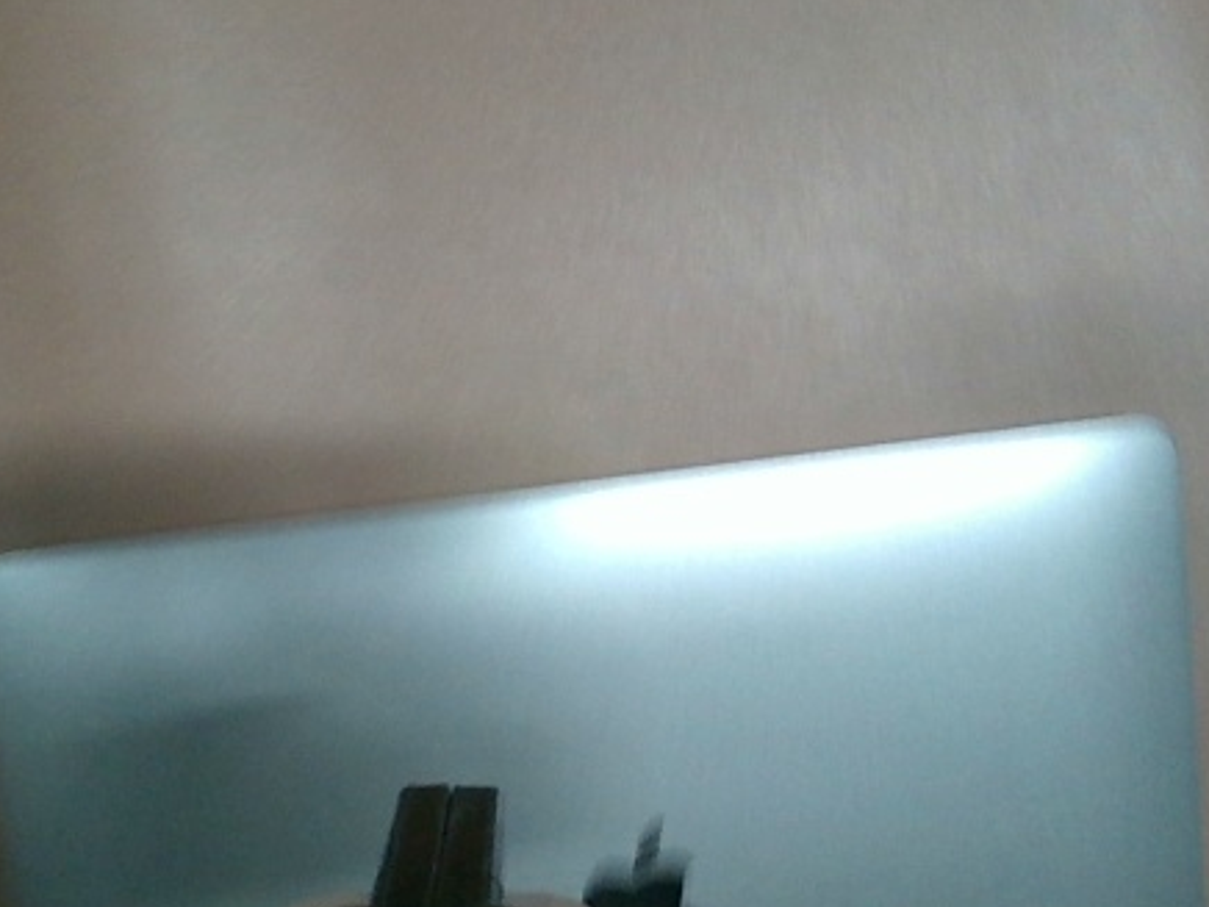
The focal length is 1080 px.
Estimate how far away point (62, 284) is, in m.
0.260
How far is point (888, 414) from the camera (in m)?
0.275
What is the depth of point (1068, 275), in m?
0.276
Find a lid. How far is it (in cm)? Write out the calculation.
Location: (733, 655)
Edges: (4, 824), (1194, 754)
Span in the image = sqrt((1194 - 4)^2 + (824 - 754)^2) = 1192 px
Real span ≈ 30.7 cm
Depth = focal length * real span / span in the image = 1080 * 30.7 / 1192 = 27.8 cm
